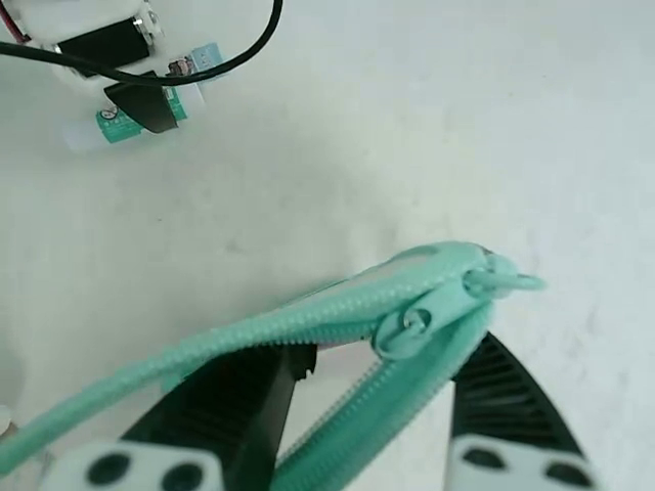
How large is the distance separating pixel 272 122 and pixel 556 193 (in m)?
0.189

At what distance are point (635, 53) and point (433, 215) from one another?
0.578 feet

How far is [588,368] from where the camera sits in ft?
0.968

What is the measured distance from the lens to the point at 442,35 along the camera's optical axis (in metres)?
0.304

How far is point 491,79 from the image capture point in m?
0.304

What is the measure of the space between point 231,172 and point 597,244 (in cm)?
23.9

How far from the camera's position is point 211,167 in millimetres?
292

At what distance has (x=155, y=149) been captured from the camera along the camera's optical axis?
291mm

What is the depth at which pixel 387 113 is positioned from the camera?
299 millimetres

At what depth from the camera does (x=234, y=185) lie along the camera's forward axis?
0.958 feet

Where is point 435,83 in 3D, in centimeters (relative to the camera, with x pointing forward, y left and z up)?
(30.2, -6.4, 10.6)

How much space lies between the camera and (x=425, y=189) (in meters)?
0.297

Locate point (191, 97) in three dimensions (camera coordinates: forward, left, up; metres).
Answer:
(0.286, 0.090, 0.092)

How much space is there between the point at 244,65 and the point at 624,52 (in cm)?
25.3

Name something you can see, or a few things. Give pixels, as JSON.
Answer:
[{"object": "teal zip", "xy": [338, 312]}]
